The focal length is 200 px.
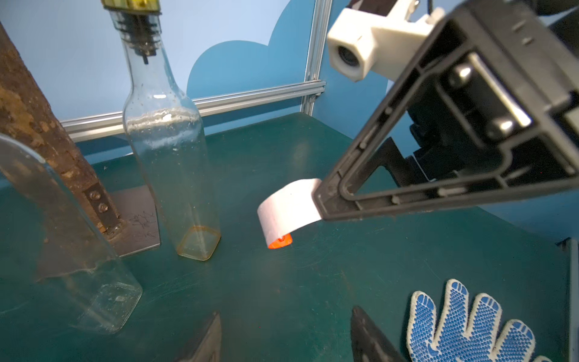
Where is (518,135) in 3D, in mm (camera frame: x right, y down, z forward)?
(75, -19, 66)

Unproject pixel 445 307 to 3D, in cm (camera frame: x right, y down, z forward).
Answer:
(21.9, 14.1, 27.6)

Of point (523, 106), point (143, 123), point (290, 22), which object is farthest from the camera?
point (290, 22)

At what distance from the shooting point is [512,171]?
0.072m

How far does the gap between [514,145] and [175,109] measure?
204 millimetres

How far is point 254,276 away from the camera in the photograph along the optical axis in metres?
0.279

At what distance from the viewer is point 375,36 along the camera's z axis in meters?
0.127

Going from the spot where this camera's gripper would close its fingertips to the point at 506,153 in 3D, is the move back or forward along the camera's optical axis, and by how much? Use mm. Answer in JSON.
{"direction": "back", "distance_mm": 26}

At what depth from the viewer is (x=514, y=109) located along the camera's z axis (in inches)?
2.52

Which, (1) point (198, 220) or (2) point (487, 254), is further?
(2) point (487, 254)

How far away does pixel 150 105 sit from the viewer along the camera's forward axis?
0.164 m

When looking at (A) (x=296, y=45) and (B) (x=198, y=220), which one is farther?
(A) (x=296, y=45)

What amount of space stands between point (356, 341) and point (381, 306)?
9.05 inches

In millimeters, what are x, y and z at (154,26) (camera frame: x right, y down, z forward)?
(-93, -113, 144)

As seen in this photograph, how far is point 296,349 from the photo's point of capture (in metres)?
0.228

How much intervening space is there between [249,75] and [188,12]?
0.178 meters

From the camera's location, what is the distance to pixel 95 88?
37.5 cm

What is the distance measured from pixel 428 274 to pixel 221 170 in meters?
0.406

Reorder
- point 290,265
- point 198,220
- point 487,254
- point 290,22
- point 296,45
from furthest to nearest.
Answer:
1. point 296,45
2. point 290,22
3. point 487,254
4. point 290,265
5. point 198,220

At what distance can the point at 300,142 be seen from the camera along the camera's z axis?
539 millimetres

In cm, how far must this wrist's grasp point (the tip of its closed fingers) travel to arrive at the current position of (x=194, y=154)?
16.1

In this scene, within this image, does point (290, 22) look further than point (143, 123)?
Yes

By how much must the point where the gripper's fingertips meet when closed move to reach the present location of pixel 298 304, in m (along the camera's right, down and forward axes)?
(0.016, 0.079, 0.166)

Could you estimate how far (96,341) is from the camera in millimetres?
212

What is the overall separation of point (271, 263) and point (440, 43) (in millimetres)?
273

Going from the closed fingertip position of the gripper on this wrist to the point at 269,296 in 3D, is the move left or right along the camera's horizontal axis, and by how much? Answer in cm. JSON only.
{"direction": "left", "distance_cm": 2.1}

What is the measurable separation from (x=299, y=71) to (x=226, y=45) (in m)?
0.253
